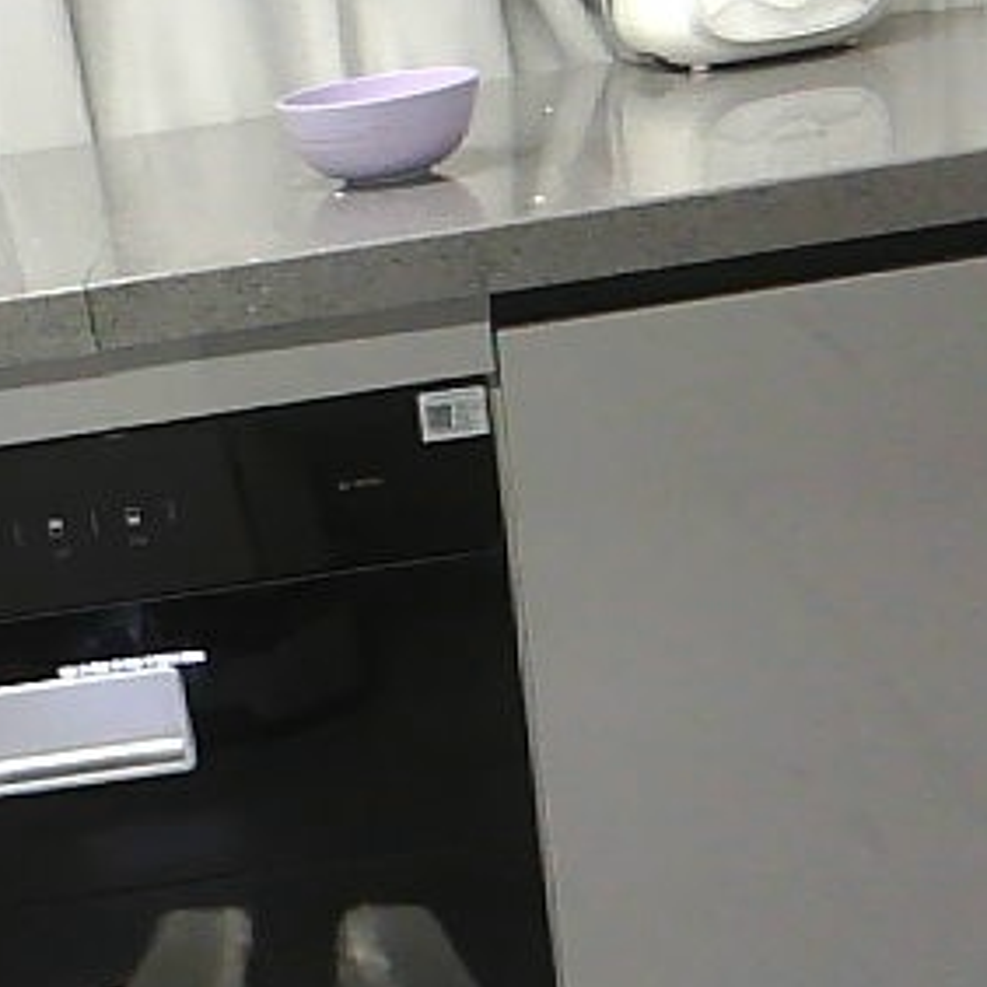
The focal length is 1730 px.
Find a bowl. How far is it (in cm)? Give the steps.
Position in the image: (376, 131)
Edges: (293, 140), (469, 115)
Size in the image = √((469 − 293)² + (140 − 115)²) = 178 px
Actual size ≈ 11.3 cm
Distance from the camera = focal length × actual size ÷ size in the image = 1730 × 11.3 ÷ 178 = 109.8 cm
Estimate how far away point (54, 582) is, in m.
1.06
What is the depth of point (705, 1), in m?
1.32
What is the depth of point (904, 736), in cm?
110.1
